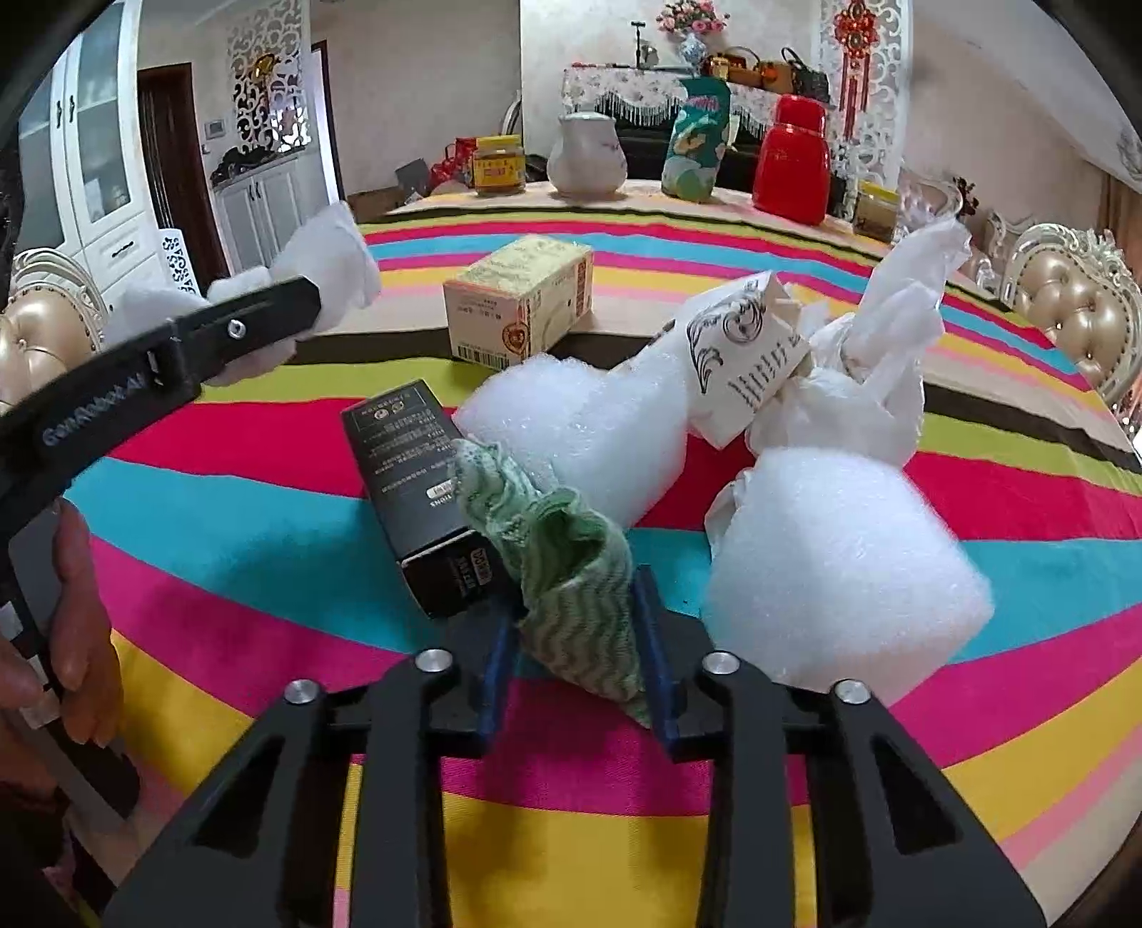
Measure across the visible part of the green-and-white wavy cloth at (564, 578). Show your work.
Actual span ≈ 2.9 cm
Endpoints: (522, 598), (630, 549)
Span in pixels = √((630 − 522)² + (598 − 549)²) = 119 px
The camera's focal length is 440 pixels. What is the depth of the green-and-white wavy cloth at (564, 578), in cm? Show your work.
Depth = focal length × actual span / span in pixels = 440 × 2.9 / 119 = 10.7 cm
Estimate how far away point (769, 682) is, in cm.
6.9
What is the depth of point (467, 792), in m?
0.101
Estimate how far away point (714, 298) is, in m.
0.151
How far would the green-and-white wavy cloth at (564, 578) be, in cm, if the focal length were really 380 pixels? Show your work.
Depth = focal length × actual span / span in pixels = 380 × 2.9 / 119 = 9.3 cm
